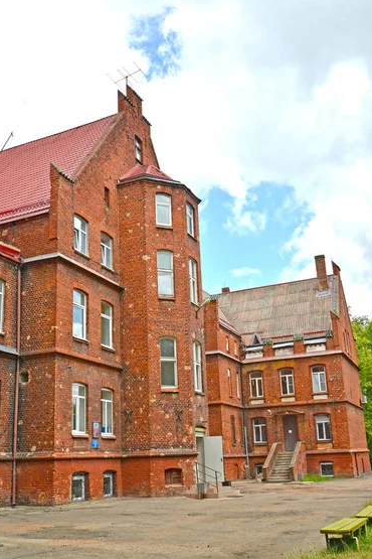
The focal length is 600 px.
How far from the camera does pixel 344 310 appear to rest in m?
44.8

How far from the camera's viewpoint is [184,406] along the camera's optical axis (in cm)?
2464

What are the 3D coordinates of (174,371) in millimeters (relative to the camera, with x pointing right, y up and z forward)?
(-482, -3822, 25018)

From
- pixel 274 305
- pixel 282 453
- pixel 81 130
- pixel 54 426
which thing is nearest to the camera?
pixel 54 426

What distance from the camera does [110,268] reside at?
25269 millimetres

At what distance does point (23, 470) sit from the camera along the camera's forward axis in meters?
19.9

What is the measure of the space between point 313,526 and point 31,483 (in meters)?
10.5

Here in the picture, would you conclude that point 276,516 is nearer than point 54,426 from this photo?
Yes

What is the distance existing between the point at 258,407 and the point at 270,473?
18.6ft

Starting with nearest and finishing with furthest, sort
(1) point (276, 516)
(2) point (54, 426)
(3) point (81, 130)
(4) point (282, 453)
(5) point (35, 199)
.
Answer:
1. (1) point (276, 516)
2. (2) point (54, 426)
3. (5) point (35, 199)
4. (3) point (81, 130)
5. (4) point (282, 453)

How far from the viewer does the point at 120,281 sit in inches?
1018

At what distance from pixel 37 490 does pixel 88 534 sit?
782 centimetres

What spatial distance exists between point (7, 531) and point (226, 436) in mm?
24633

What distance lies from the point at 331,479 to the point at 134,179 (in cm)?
2212

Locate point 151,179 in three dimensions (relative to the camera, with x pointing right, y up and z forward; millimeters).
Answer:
(-1541, 4425, 26668)

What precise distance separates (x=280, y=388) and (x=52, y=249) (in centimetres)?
2432

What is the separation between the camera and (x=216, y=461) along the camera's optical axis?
2624 cm

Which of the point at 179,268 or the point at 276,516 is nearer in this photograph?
the point at 276,516

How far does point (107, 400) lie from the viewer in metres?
23.9

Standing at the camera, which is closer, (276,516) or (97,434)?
(276,516)

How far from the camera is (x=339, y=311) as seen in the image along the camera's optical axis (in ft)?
140

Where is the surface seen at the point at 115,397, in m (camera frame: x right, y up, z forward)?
(-2.87, -4.77, 24.28)

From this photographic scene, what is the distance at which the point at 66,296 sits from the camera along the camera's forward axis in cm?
2175
